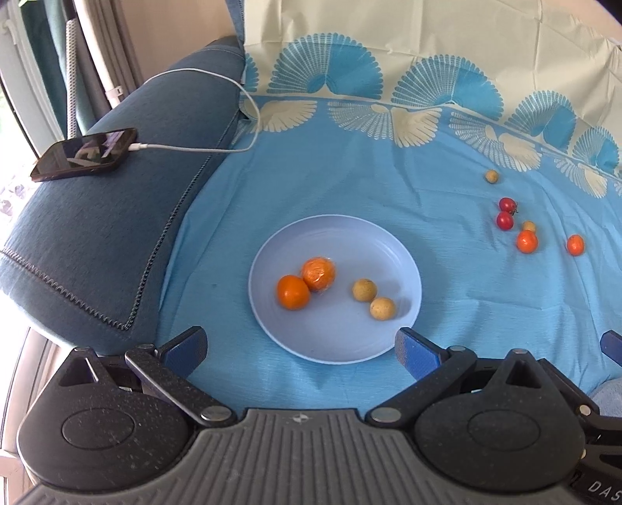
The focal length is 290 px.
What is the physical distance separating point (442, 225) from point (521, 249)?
142mm

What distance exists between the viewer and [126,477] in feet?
0.11

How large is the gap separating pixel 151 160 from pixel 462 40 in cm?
67.6

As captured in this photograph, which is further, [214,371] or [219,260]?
[219,260]

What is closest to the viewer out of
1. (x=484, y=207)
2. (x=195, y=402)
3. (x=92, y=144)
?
(x=195, y=402)

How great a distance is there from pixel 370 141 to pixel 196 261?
1.239 feet

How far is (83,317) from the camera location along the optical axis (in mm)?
214

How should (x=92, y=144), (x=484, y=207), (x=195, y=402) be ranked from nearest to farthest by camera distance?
(x=195, y=402), (x=92, y=144), (x=484, y=207)

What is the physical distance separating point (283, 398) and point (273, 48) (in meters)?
0.66

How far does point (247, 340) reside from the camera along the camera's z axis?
0.30 m

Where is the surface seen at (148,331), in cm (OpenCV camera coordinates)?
(-17.8, 8.2, 29.3)

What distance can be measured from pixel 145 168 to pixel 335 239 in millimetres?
261

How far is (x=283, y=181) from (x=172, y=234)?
19.3 centimetres

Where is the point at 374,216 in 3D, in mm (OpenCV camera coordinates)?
(104, -64, 410)

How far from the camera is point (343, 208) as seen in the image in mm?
418

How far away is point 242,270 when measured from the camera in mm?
358

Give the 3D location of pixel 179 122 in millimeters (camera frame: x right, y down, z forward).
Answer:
(-185, -206, 370)

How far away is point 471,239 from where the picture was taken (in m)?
0.38

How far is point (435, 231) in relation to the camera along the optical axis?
15.36 inches

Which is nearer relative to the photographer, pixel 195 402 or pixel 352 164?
pixel 195 402

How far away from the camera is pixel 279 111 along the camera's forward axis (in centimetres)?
58.8

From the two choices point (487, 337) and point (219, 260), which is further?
point (219, 260)

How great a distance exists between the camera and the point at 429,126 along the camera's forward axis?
0.53 meters
